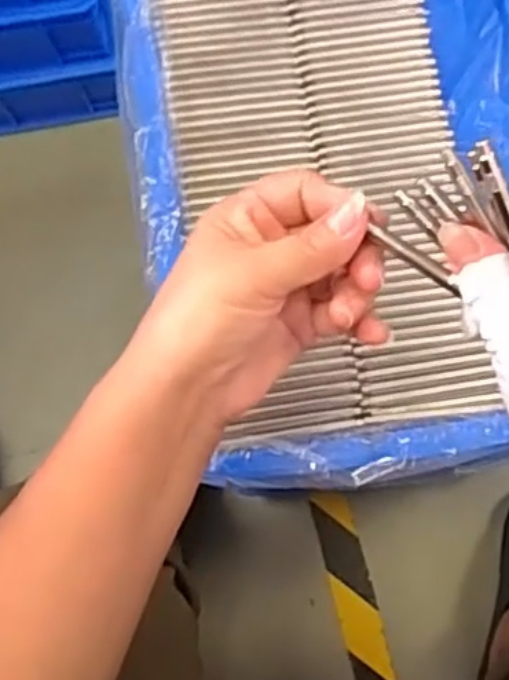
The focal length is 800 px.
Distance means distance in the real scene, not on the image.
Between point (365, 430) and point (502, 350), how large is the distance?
0.577 ft

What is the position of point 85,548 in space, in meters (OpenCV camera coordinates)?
(-0.069, 0.086, 0.335)

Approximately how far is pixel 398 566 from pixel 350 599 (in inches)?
2.44

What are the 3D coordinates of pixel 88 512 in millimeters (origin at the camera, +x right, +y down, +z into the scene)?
(-68, 71, 334)

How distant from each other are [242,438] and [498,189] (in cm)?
24.0

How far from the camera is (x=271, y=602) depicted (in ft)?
2.745

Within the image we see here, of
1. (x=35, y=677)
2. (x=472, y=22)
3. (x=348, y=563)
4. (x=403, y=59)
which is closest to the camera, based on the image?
(x=35, y=677)

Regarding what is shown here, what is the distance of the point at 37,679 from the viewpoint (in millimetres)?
334

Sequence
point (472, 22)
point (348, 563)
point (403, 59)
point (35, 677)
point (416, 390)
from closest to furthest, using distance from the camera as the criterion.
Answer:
point (35, 677) < point (416, 390) < point (403, 59) < point (472, 22) < point (348, 563)

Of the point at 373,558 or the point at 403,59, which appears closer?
the point at 403,59

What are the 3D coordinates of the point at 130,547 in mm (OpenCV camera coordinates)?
(-53, 89, 349)

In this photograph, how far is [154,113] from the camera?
52.2 cm

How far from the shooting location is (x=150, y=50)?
52.8cm

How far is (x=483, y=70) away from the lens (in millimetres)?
618

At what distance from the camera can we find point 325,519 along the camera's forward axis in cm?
85.5

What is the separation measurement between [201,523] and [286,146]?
1.499 ft

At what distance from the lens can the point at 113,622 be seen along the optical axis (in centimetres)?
35.8

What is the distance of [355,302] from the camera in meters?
0.339

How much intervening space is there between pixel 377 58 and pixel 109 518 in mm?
374

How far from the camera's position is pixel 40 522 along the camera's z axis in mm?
337

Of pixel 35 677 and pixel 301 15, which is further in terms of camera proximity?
pixel 301 15

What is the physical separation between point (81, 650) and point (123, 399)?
109mm

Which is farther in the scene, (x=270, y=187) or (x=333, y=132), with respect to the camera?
(x=333, y=132)
